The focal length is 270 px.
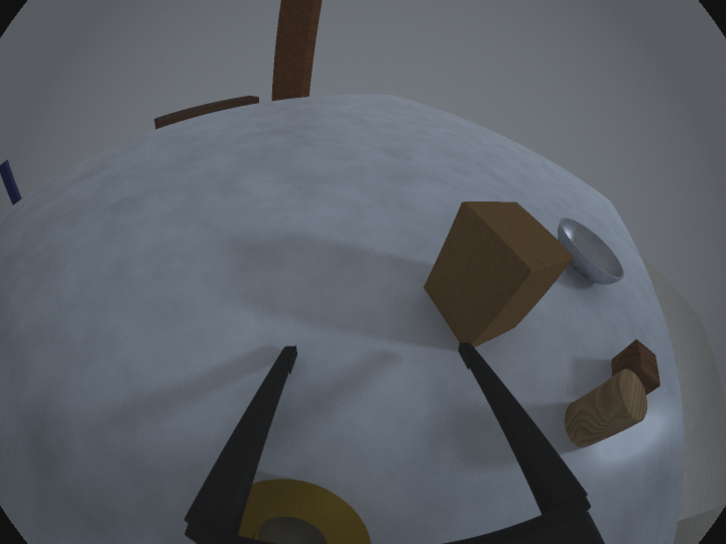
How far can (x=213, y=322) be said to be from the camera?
153mm

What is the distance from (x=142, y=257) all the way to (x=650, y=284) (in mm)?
781

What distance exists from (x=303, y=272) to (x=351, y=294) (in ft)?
0.132

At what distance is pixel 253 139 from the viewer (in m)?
0.385

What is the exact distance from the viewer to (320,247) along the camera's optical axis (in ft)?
0.721

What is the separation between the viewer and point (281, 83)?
1.573 meters

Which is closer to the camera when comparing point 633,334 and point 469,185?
point 633,334

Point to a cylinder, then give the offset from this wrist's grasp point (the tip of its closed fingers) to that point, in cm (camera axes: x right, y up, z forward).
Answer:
(606, 409), offset (14.1, -4.0, -4.7)

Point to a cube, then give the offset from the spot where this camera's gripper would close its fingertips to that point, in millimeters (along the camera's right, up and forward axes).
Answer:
(638, 365), offset (227, -35, -16)

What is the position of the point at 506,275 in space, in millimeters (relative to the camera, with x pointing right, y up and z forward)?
(76, -2, 129)

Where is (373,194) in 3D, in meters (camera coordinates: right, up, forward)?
(0.012, 0.088, 0.297)

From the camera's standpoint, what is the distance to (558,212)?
40.3 cm

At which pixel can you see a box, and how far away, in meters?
[493, 269], 0.137 meters

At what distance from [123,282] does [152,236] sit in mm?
58

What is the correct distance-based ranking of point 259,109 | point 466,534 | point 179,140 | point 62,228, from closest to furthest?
1. point 466,534
2. point 62,228
3. point 179,140
4. point 259,109

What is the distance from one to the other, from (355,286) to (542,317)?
17.2 centimetres

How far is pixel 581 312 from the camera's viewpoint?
0.218m

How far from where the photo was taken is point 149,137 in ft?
1.254

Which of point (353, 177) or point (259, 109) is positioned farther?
point (259, 109)

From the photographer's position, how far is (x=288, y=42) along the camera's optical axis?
4.381ft

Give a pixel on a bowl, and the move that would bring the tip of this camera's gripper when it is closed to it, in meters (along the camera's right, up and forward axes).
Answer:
(590, 250), offset (0.328, 0.077, 0.150)
